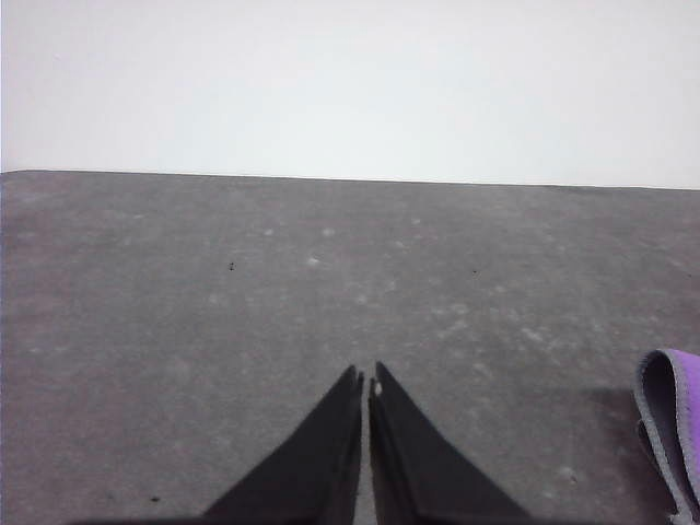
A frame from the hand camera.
### ok so the spot at x=456, y=202 and the clothes at x=673, y=420, which one is further away from the camera in this shot
The spot at x=456, y=202

### Does the spot at x=318, y=113 appear deeper in the image than the spot at x=352, y=481?
Yes

### Order the spot at x=614, y=153 and the spot at x=47, y=323 by distance to the camera: which is closest?
The spot at x=47, y=323

### How far is the clothes at x=673, y=420 to the spot at x=510, y=199? Use cm.
45.4 centimeters

### Give the 3D distance separating the spot at x=47, y=323 and the spot at x=456, y=202. Use cm.
48.9 centimeters

### How far are the spot at x=352, y=481 and the spot at x=614, y=153 from each other? Use cm.
78.9 centimeters

### Let me know the depth of the spot at x=478, y=76. Use cm.
69.0 centimeters

### What distance separates the spot at x=510, y=199 from the camera? Use cm.
70.0 centimeters

